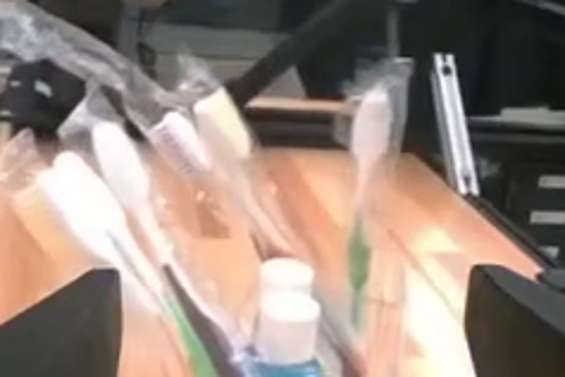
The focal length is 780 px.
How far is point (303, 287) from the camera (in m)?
0.32
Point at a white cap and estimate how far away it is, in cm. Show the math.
Pixel: (289, 311)
Opposite edges: (287, 292), (287, 363)
Size in the image = 363 - 292 = 71 px
Actual size ≈ 2.8 cm
Distance from the camera = focal length × actual size / size in the image = 780 × 2.8 / 71 = 30.8 cm
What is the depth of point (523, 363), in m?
0.09
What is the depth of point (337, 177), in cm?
72.1
